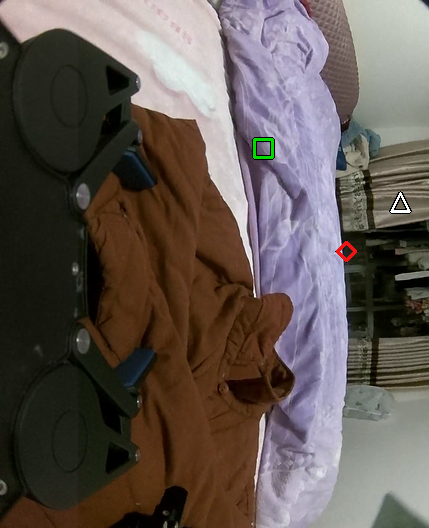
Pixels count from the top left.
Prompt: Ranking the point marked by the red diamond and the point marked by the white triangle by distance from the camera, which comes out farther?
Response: the point marked by the red diamond

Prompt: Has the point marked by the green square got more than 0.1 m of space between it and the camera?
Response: yep

